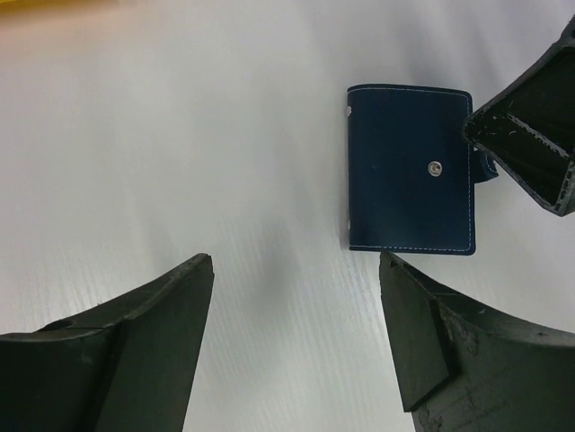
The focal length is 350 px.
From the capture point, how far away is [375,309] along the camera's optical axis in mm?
223

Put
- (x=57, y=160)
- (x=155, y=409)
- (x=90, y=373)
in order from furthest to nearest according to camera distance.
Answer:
(x=57, y=160) → (x=155, y=409) → (x=90, y=373)

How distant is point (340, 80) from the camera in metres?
0.233

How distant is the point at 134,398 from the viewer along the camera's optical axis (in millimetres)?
79

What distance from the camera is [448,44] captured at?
0.801 feet

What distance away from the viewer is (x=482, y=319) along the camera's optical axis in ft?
0.256

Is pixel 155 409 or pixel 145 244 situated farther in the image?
pixel 145 244

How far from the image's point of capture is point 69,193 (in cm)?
20.7

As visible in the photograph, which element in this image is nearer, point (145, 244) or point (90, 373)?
point (90, 373)

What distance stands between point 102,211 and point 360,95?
17.3 centimetres

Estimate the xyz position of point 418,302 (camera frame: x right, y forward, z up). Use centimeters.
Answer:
(3.6, 9.9, -2.4)

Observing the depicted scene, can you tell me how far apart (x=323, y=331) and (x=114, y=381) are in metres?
0.163

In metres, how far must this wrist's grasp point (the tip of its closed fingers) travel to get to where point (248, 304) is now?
0.078

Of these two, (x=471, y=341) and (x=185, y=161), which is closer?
(x=471, y=341)

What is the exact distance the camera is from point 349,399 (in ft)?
0.711

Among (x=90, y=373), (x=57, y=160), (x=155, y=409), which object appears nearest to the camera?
(x=90, y=373)

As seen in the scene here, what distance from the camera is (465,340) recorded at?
0.072m

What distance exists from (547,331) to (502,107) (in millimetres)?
132

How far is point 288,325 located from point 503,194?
0.559ft

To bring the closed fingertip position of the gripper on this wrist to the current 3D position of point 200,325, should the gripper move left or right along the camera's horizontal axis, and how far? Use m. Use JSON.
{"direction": "left", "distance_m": 0.035}

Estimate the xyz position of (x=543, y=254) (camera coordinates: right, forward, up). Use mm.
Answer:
(173, 240, -26)

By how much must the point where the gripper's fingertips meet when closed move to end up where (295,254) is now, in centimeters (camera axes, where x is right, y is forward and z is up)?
(0.1, 7.0, -0.4)

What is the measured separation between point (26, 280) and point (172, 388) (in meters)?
0.155

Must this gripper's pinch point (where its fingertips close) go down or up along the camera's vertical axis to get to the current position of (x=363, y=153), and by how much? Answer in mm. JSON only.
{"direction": "up", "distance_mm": 58}

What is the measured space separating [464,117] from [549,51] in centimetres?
9.0

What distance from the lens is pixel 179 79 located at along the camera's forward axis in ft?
0.723

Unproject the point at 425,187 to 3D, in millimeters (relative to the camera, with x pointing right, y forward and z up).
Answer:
(81, 212, 17)
